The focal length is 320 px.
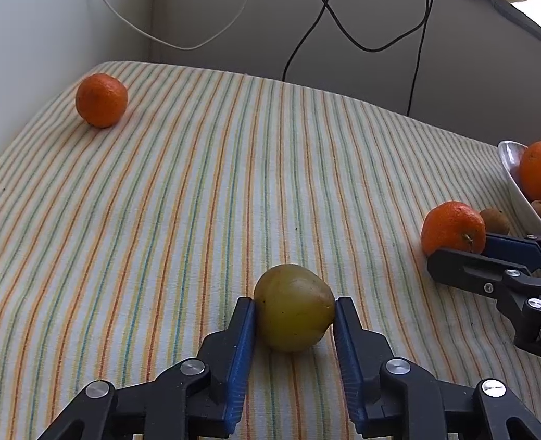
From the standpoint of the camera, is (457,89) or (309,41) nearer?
(309,41)

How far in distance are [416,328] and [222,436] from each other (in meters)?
0.11

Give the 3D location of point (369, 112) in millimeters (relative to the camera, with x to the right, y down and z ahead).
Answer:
(88, -98, 267)

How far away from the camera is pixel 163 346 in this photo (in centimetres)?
10.9

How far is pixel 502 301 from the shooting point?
0.11 meters

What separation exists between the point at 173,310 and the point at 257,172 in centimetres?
9.6

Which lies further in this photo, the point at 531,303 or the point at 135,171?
the point at 135,171

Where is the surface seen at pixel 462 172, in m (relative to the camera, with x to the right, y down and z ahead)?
(0.166, -0.042, 0.241)

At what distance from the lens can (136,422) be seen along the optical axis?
0.210ft

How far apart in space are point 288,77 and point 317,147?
281mm

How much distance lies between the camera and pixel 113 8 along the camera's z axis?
0.26 meters

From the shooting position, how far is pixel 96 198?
0.15m

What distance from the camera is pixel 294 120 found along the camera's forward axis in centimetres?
23.3

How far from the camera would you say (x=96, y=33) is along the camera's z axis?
25.0cm

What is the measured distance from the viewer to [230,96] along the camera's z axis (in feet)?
0.79

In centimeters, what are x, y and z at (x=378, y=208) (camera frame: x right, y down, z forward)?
(6.5, -0.7, 18.5)

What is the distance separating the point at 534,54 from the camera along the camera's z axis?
35.4cm

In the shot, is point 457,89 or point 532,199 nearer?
point 532,199

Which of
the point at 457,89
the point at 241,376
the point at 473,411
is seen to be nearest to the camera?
the point at 473,411

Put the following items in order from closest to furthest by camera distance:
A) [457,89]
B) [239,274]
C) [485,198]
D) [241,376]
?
[241,376] < [239,274] < [485,198] < [457,89]

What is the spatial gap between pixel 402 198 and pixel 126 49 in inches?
14.31

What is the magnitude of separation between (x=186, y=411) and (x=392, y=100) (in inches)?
20.29

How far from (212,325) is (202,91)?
0.625ft
